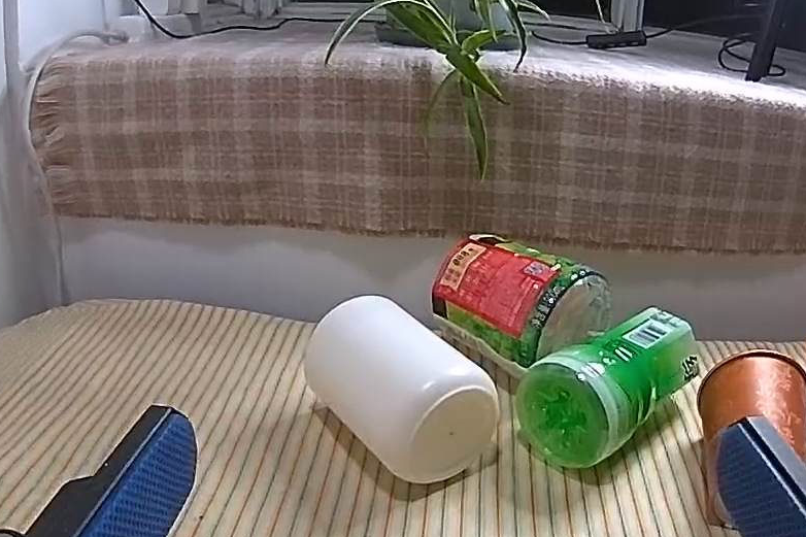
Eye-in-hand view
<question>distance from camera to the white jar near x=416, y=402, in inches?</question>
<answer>11.5 in.</answer>
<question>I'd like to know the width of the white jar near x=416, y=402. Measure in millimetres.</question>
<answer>66 mm.</answer>
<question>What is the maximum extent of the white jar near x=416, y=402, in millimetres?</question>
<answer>113 mm.</answer>
